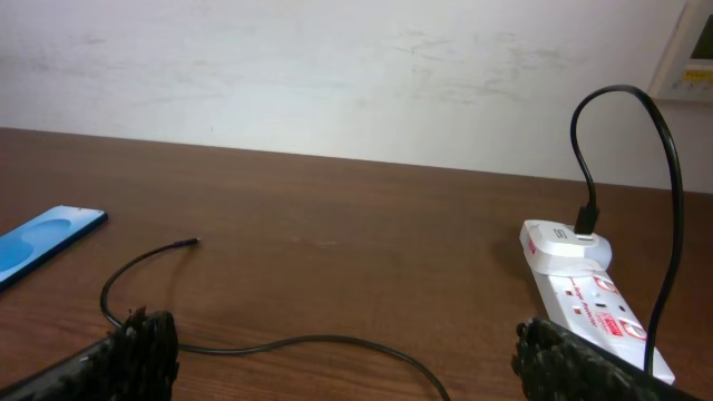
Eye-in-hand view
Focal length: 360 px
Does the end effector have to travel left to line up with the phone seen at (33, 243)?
yes
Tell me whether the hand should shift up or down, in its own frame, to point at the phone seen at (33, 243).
Move down.
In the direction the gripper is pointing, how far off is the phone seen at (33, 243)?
The phone seen at (33, 243): 10.0 inches.
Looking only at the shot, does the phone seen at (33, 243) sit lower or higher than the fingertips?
In the shot, the phone seen at (33, 243) appears higher than the fingertips.
